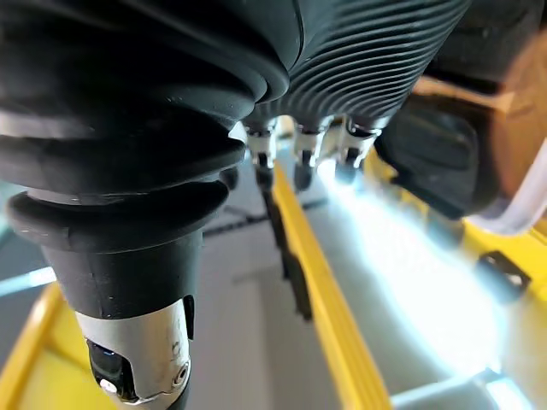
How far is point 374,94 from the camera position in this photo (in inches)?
3.88

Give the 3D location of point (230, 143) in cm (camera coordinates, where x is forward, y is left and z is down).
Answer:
(6.5, 0.9, -1.8)

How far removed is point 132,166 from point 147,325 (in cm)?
4.5

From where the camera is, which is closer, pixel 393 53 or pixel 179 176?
pixel 179 176

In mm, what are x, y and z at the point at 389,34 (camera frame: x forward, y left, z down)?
(71, -34, -50)

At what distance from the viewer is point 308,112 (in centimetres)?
10.9

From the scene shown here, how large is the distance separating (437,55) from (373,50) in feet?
0.89

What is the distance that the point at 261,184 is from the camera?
191 millimetres

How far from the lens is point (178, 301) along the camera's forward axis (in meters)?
0.07

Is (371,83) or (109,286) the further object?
(371,83)

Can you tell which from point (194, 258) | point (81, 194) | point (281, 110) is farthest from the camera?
point (281, 110)

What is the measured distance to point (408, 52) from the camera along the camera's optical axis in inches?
3.06

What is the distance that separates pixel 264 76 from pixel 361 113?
6.8cm

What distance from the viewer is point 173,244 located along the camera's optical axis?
6.3 cm

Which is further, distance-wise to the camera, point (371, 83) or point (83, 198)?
point (371, 83)

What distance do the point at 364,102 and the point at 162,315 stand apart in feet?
0.34

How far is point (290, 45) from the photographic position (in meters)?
0.06

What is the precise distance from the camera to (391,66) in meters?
0.08

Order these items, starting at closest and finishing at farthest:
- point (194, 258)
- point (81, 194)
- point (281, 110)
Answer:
1. point (81, 194)
2. point (194, 258)
3. point (281, 110)

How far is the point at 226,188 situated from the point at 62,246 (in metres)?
0.04

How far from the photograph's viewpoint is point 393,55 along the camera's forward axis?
79 millimetres

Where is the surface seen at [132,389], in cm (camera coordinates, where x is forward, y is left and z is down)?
(7.6, 4.0, 5.1)

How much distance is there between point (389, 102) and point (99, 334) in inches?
5.05
